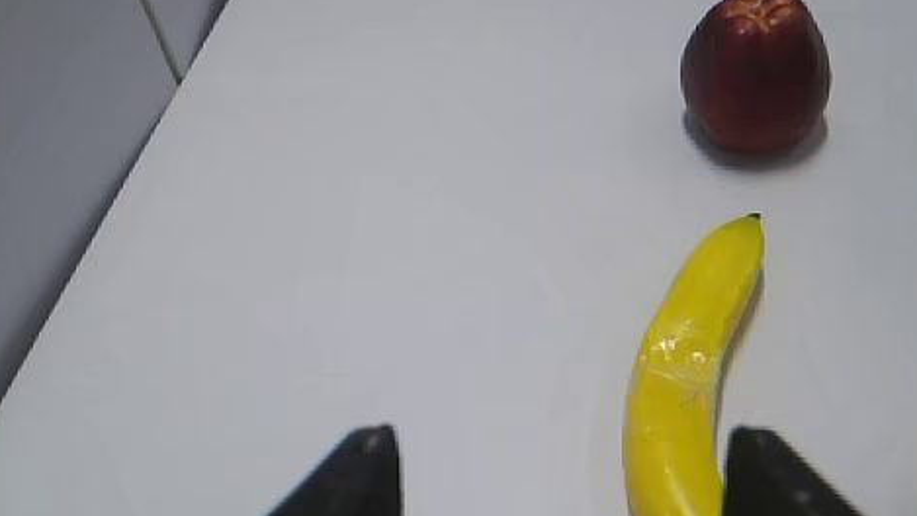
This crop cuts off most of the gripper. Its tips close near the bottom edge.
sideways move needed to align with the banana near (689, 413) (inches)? right by 2.1 inches
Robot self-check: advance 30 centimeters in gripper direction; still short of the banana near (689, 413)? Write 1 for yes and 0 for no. 0
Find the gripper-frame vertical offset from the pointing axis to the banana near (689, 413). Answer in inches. down by 4.8 inches
